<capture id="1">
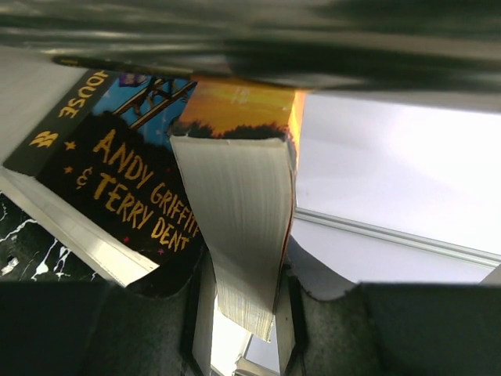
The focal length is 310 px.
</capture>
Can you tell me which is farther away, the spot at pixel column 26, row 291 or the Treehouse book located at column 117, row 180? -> Treehouse book located at column 117, row 180
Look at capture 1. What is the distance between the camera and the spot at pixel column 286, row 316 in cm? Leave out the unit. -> 8.5
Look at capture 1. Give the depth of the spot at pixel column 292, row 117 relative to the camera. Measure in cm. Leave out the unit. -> 6.8
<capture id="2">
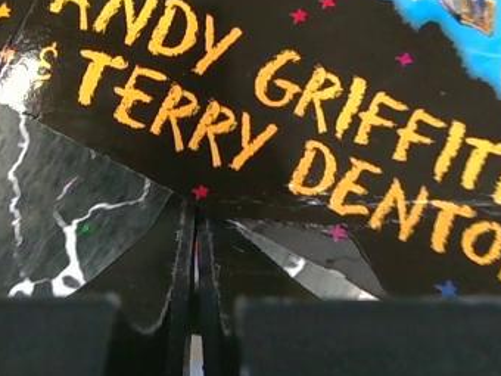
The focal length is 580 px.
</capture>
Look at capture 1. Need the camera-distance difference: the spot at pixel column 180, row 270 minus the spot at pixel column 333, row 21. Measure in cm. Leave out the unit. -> 3.7
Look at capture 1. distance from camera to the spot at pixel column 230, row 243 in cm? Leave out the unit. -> 9.6
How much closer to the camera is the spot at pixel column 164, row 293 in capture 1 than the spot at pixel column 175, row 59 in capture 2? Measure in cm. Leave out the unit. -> 5.3
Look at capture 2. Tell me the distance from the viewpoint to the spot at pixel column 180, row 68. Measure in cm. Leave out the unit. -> 12.1
